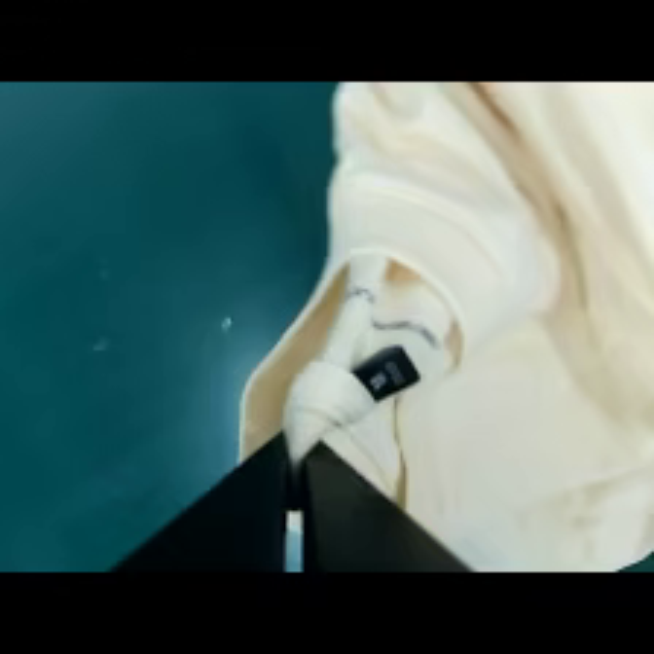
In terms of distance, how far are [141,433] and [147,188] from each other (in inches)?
5.45

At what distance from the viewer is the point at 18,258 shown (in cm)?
40.8

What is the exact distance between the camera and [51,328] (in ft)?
1.33

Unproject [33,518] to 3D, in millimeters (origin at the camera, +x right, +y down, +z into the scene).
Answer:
(-157, 104, 405)

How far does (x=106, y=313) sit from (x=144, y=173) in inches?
3.24

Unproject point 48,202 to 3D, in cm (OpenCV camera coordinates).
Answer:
(-14.8, -7.8, 40.3)

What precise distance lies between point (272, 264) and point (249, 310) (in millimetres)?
29

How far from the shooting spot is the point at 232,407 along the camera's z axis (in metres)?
0.39

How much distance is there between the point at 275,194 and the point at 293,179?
13 mm

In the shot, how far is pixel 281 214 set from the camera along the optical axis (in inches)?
15.11

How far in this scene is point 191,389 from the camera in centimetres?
39.3

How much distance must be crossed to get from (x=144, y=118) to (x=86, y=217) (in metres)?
0.07

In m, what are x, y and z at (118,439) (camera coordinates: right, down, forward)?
(-0.106, 0.058, 0.399)

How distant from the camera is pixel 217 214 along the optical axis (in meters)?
0.39

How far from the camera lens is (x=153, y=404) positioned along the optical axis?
15.62 inches

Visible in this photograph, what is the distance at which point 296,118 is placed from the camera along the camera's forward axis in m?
0.39

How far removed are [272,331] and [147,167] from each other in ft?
0.38

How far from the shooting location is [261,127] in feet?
1.27
